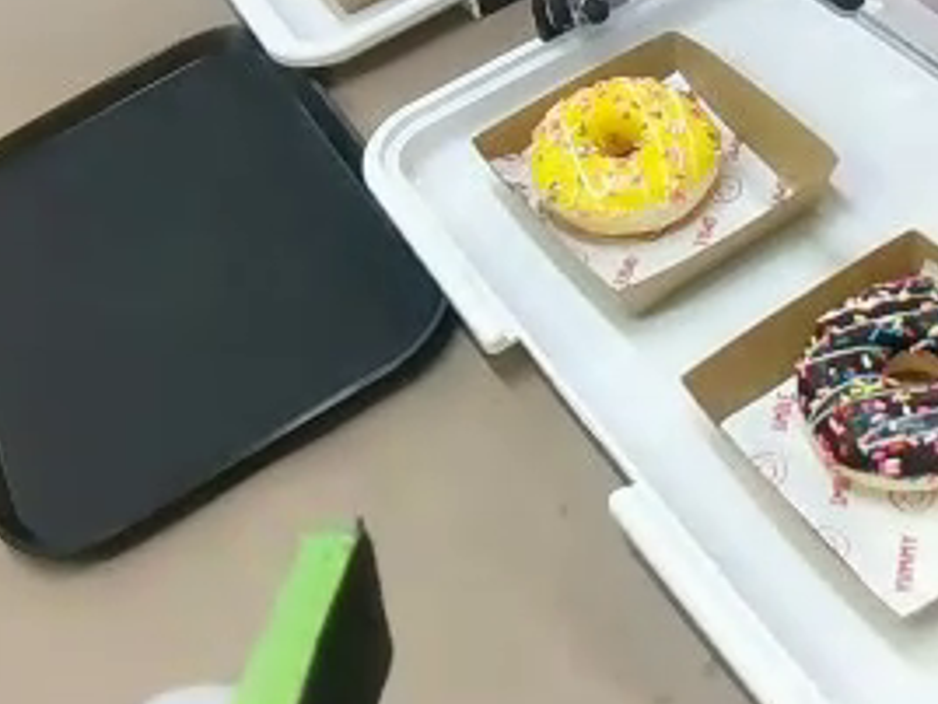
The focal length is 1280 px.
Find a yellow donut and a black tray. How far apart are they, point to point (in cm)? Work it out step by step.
Yellow donut: pixel (621, 159), depth ≈ 61.2 cm
Black tray: pixel (169, 274), depth ≈ 69.3 cm
Gap in the image plane ≈ 26.8 cm
Depth gap = 69.3 - 61.2 = 8.1 cm
Distance = √(gap in the image plane² + depth gap²) = √(26.8² + 8.1²) = 28.0 cm
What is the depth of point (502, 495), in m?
0.526
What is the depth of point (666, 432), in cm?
52.4
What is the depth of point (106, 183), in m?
0.772
